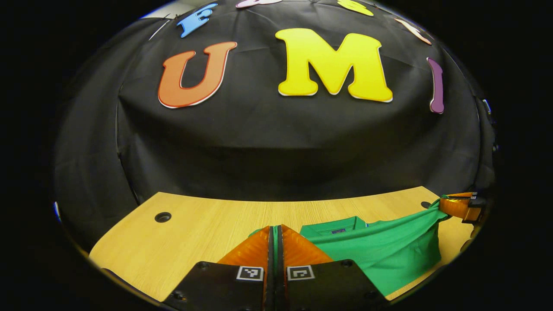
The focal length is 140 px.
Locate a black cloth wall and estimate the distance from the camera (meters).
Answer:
[276, 142], 0.388 meters

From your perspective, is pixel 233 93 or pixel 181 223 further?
pixel 233 93

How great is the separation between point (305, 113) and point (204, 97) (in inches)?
12.66

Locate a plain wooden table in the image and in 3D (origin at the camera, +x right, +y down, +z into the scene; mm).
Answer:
(207, 220), at (-167, 176, 277)

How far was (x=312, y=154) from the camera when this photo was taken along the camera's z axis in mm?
394

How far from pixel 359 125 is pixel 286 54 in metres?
0.339

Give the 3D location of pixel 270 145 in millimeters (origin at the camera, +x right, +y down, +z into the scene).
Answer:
(-15, -37, 392)

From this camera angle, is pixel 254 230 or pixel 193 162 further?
pixel 193 162

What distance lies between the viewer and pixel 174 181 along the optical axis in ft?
1.471

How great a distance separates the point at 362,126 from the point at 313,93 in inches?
7.41

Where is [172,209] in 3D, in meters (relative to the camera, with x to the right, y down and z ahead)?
(-0.297, 0.170, 0.287)

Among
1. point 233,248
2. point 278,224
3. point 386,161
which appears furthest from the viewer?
point 386,161

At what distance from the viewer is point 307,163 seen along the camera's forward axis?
15.95 inches

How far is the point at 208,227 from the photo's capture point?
25.2cm

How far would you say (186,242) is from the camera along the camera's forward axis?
192mm

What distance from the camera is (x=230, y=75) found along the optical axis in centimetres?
34.7

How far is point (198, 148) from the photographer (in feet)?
1.338

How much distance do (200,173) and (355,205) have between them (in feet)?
1.688

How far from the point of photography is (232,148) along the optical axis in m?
0.402
